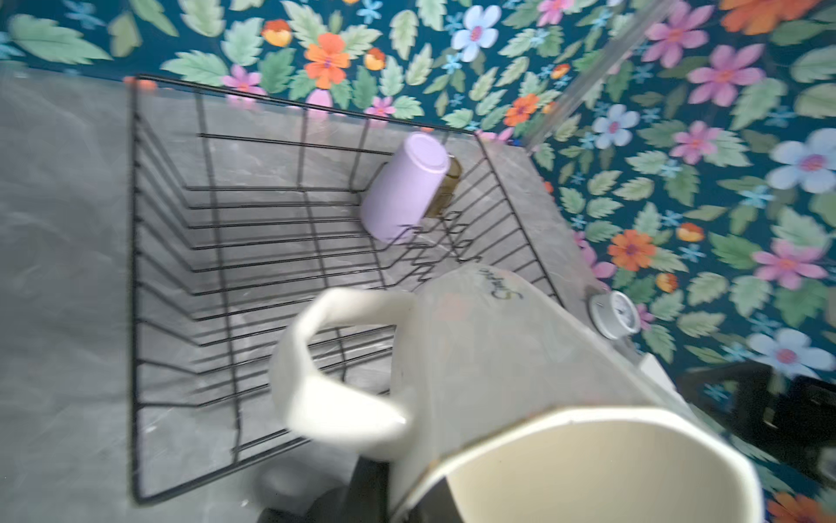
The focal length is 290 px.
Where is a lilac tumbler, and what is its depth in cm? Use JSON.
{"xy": [402, 191], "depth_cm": 35.3}
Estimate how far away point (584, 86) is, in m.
0.696
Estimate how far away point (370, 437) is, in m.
0.064
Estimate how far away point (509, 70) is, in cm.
61.8
